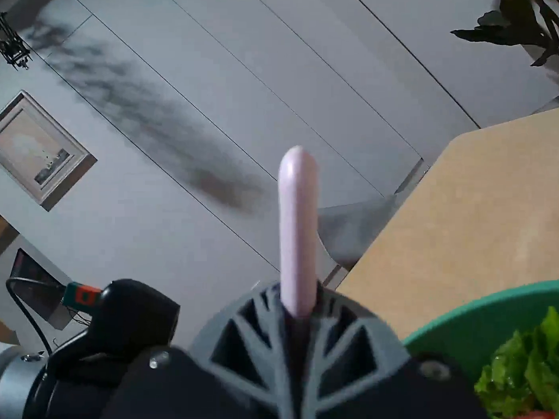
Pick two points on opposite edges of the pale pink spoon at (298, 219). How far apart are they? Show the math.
Real span ≈ 4.4 cm
Endpoints: (298, 146), (299, 318)
Span in pixels = √((299 − 298)² + (318 − 146)²) = 172 px
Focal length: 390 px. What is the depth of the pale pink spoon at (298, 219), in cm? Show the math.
Depth = focal length × real span ÷ span in pixels = 390 × 4.4 ÷ 172 = 10.0 cm
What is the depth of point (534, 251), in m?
0.28
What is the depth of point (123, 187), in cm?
216.4
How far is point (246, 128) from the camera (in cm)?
233.5
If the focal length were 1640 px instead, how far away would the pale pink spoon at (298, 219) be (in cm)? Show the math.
Depth = focal length × real span ÷ span in pixels = 1640 × 4.4 ÷ 172 = 42.0 cm
